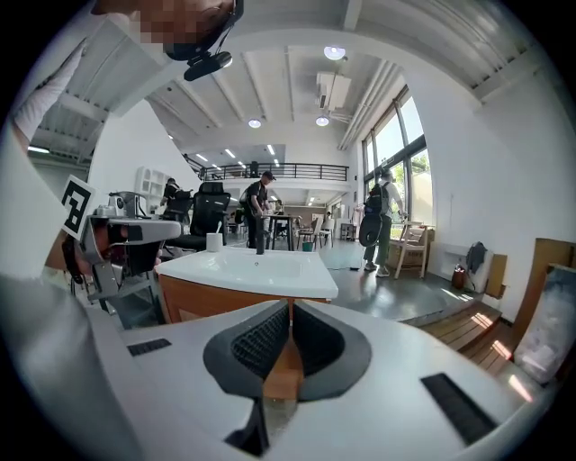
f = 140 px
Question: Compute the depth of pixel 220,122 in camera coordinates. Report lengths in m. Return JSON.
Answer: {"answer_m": 5.89}

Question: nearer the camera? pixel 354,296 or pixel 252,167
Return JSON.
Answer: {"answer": "pixel 354,296"}

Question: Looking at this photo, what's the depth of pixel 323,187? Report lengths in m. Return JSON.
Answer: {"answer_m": 6.69}

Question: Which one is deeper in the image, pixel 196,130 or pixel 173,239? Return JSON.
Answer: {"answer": "pixel 196,130"}

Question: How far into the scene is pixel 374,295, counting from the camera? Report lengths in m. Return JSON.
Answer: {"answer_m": 1.20}

